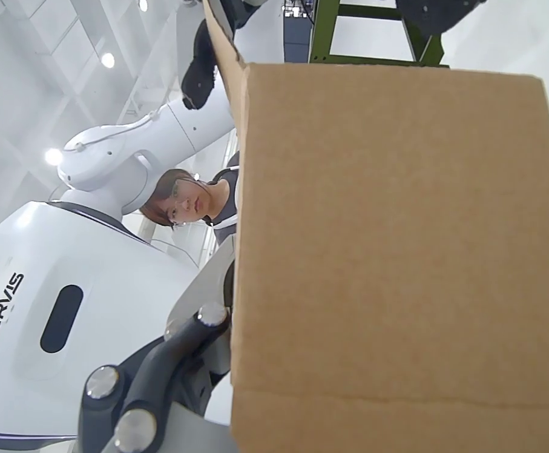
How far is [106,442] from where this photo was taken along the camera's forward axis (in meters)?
0.056

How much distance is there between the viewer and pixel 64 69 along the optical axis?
12.265 ft

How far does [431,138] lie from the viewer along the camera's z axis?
6.7cm

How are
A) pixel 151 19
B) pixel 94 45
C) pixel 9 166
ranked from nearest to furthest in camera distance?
pixel 9 166, pixel 94 45, pixel 151 19

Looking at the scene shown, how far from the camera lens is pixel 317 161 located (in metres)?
0.065

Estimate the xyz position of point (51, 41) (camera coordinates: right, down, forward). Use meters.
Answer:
(-3.022, -2.514, 3.565)

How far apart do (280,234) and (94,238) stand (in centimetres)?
35.5

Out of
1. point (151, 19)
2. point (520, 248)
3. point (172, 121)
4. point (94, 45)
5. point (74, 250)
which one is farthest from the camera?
point (151, 19)

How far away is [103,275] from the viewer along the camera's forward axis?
31.7 cm

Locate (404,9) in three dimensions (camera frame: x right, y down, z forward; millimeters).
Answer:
(64, -107, 141)

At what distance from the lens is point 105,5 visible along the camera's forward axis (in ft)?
13.296

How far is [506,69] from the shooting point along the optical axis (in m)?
0.297

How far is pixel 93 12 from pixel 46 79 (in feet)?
4.065

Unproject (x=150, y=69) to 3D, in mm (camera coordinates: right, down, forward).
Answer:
(-2357, -2969, 5248)

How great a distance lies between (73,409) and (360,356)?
1.158 feet

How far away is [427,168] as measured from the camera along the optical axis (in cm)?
6.5

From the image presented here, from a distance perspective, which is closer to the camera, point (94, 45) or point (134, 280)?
point (134, 280)

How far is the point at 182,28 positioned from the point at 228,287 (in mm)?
120

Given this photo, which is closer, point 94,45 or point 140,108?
point 94,45

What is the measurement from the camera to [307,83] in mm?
70

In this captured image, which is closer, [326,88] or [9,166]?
[326,88]

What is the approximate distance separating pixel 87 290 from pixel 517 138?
36.6cm
